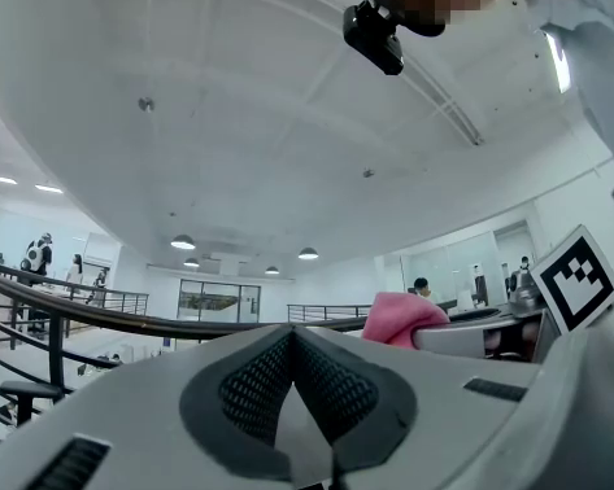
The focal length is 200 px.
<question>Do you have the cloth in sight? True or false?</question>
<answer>true</answer>
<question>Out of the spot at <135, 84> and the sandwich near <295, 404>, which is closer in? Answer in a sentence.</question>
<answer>I'd need a view that shows the sandwich, and this one doesn't.</answer>
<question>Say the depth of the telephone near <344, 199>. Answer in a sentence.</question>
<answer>The camera can't see the telephone from here.</answer>
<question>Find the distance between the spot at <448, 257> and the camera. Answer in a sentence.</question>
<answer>I'd say 4.46 meters.</answer>
